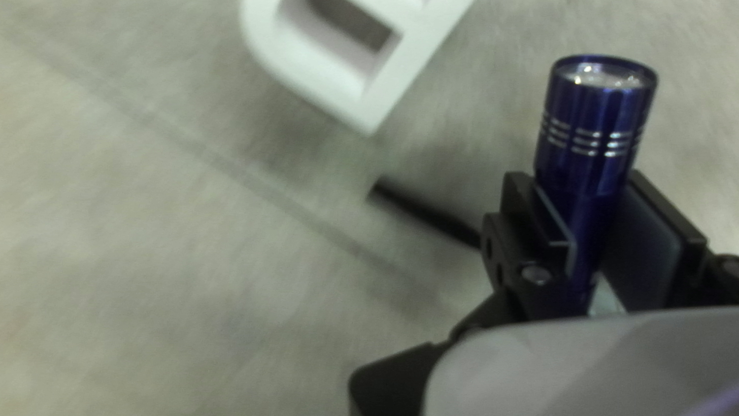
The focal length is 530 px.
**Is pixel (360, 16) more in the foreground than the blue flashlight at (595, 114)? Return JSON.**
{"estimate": false}

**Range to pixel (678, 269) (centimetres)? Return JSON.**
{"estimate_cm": 11.8}

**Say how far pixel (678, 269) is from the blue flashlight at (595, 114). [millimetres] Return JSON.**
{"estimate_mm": 41}

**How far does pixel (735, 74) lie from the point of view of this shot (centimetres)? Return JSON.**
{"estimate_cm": 16.2}

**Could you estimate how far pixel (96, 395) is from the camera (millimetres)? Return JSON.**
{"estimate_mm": 307}

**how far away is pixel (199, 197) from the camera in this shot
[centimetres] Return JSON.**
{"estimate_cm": 21.6}

